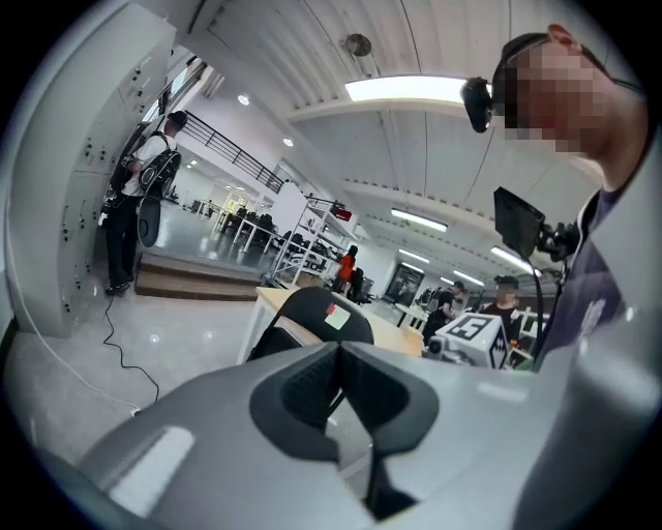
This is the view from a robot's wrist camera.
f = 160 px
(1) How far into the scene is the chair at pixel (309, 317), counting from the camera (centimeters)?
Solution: Roughly 64 cm.
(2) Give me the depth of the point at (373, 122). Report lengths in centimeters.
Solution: Roughly 163 cm.
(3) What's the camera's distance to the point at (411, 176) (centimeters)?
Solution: Roughly 237 cm.
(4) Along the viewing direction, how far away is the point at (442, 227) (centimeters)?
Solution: Roughly 269 cm.
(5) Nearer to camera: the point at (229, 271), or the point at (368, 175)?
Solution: The point at (229, 271).
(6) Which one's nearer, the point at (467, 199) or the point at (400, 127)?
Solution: The point at (400, 127).
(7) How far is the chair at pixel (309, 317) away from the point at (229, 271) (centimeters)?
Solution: Roughly 221 cm.
